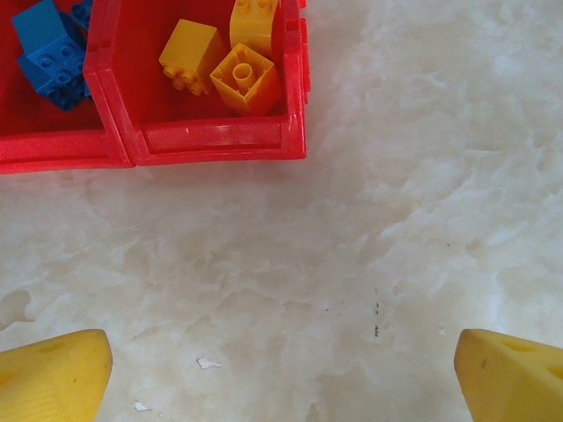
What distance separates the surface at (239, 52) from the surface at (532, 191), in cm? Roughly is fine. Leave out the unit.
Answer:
22
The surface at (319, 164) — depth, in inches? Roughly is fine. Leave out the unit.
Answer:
10
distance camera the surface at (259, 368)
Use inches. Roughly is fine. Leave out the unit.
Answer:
9
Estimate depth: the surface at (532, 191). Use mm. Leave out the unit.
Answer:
231
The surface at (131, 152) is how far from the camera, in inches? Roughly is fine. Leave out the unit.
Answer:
9
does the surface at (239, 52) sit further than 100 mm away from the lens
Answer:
yes
